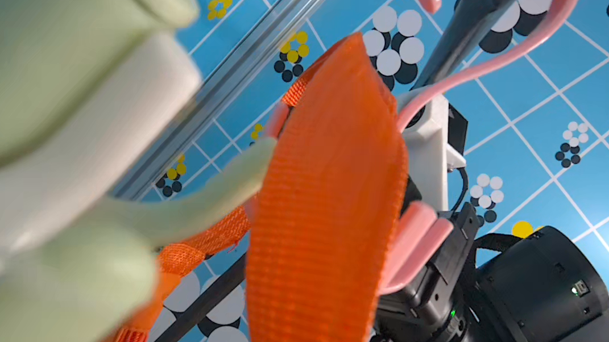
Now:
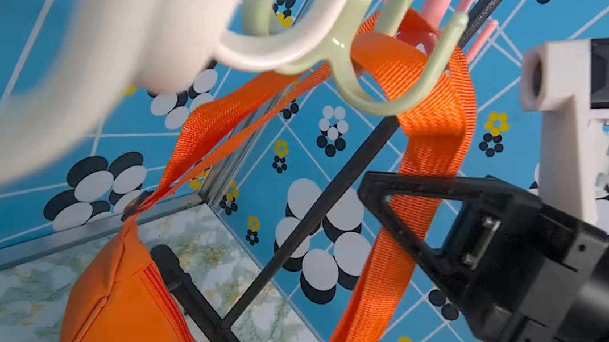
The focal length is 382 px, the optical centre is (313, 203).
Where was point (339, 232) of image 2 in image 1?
[215, 326]
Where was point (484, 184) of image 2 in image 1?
moved
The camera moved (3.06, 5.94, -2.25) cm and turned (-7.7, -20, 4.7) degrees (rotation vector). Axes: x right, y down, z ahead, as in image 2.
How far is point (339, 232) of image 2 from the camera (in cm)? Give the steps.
In image 1: (215, 326)
Lens distortion: small, but non-square pixels can throw off triangulation
Depth ≈ 70.6 cm
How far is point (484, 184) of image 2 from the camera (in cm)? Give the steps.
In image 1: it moved, so can't triangulate
Depth ≈ 19.6 cm
